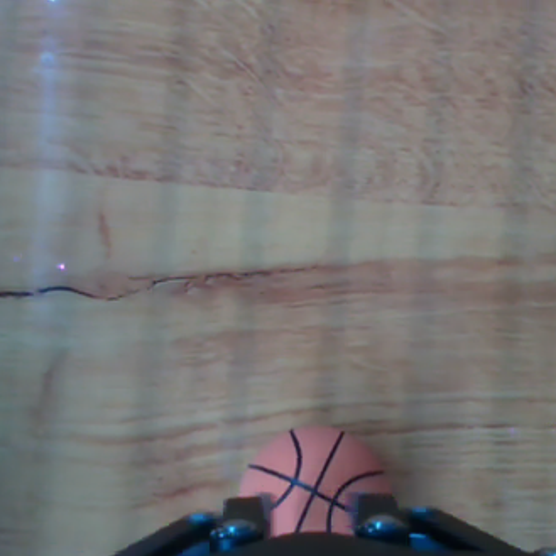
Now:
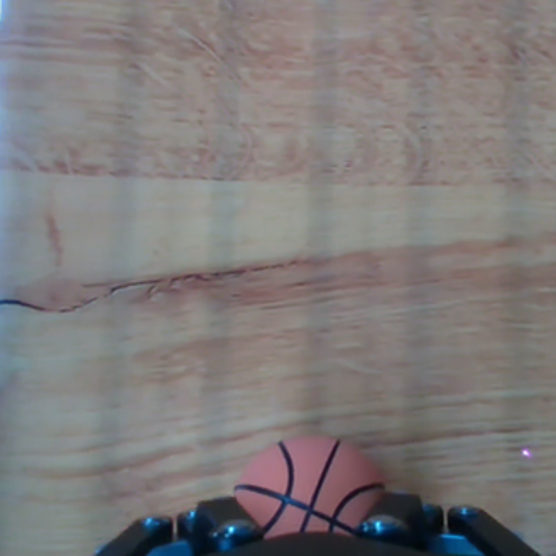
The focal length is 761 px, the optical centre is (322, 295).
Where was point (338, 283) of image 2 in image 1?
[353, 288]
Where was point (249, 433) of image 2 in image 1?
[267, 415]
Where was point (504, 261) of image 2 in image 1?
[501, 276]
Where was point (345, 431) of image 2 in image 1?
[352, 419]
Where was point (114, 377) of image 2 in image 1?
[152, 360]
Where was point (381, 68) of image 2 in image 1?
[402, 96]
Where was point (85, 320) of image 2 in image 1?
[129, 308]
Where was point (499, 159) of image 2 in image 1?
[503, 185]
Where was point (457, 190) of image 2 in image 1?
[463, 210]
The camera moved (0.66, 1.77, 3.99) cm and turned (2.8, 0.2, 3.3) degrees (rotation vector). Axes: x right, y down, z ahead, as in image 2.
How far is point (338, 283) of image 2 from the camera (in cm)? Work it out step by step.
In image 1: (353, 288)
Lens distortion: small
Corrected for the turn = (353, 288) rotated by (-2.8, -0.2, -3.3) degrees = (351, 323)
Shift in y = 323 - 283 = 40 px
Pixels from centre = 323 - 295 = 28 px
Depth = (focal length * move down - pixels from centre * move ahead) / shift = (761 * 1.77 - 28 * 3.99) / 40 = (1346.97 - 111.72) / 40 = 1235.25 / 40 = 30.9 cm
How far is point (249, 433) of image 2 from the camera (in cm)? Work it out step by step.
In image 1: (267, 415)
Lens distortion: small
Corrected for the turn = (267, 415) rotated by (-2.8, -0.2, -3.3) degrees = (272, 457)
Shift in y = 457 - 433 = 24 px
Pixels from centre = 457 - 295 = 162 px
Depth = (focal length * move down - pixels from centre * move ahead) / shift = (761 * 1.77 - 162 * 3.99) / 24 = (1346.97 - 646.38) / 24 = 700.59 / 24 = 29.2 cm
